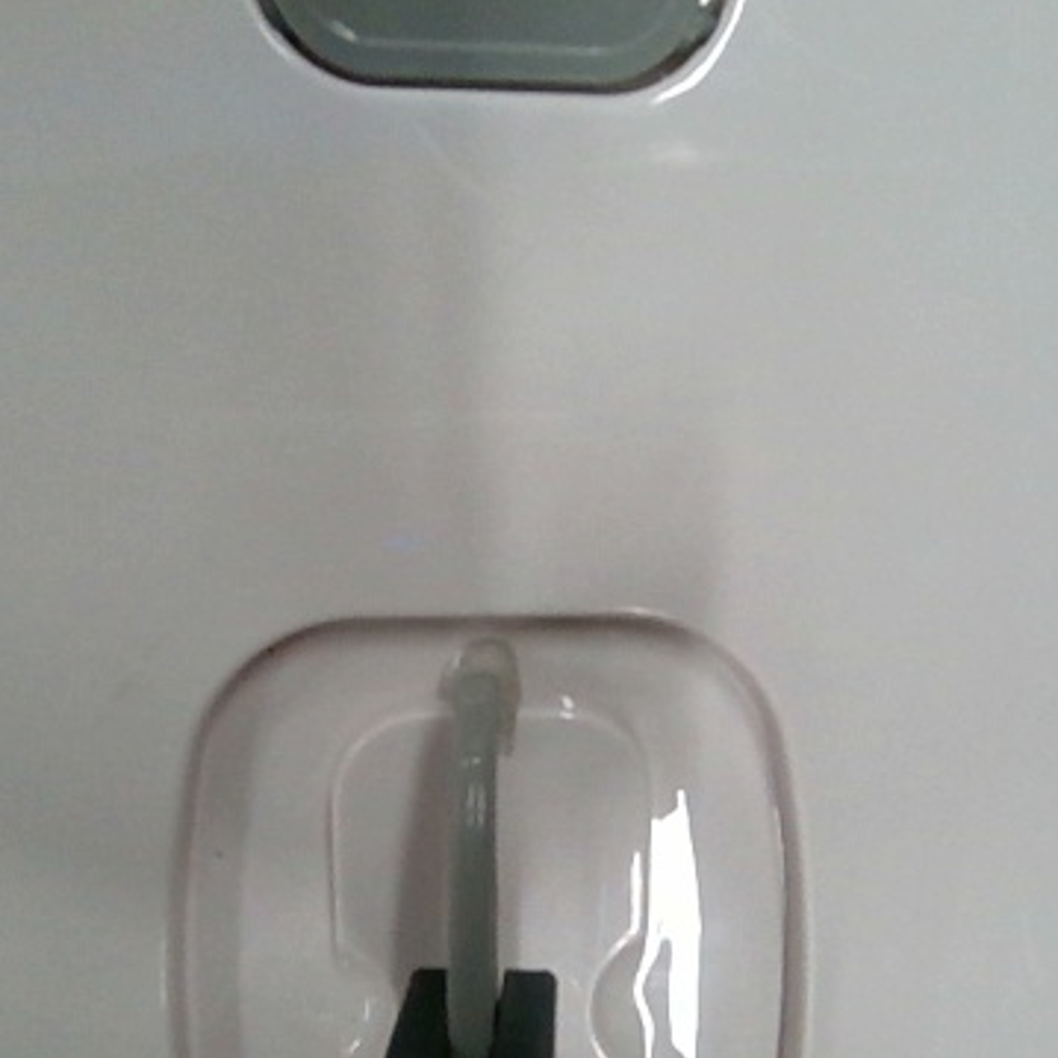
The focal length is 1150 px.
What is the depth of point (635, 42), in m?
0.148
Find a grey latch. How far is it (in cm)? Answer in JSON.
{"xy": [505, 7], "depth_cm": 14.7}
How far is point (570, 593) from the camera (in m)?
0.164
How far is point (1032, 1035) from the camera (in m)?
0.183
